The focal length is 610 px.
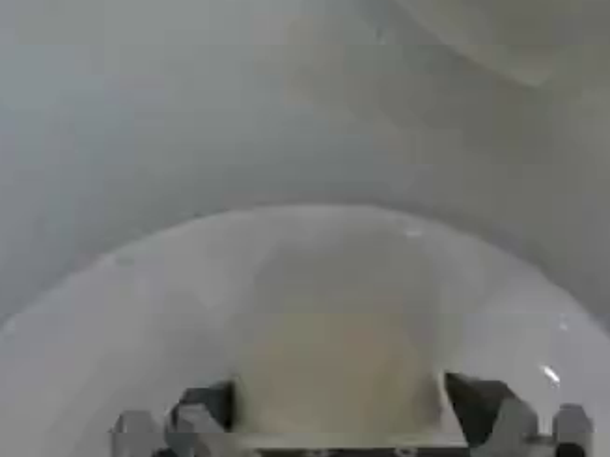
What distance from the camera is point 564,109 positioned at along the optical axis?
252mm

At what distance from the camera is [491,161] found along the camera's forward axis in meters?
0.247

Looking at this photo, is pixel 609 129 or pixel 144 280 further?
pixel 609 129

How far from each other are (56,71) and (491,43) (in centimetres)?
16.9

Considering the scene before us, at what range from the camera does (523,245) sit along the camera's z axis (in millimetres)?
246

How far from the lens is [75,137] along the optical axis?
0.732ft

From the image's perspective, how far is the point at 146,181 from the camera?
226 mm

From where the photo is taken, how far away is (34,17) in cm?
22.3

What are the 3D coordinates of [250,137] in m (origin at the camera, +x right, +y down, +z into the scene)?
(-0.020, -0.034, 0.233)

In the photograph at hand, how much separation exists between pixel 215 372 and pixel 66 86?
117 mm

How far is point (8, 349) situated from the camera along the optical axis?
20.5 centimetres

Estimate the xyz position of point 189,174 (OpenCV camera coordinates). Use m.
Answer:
(-0.043, -0.020, 0.228)

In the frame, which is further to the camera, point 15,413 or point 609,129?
point 609,129

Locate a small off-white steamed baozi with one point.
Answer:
(332,334)

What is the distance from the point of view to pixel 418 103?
9.58 inches

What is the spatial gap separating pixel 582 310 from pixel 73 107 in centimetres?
20.6

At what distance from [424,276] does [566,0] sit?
13.4 centimetres
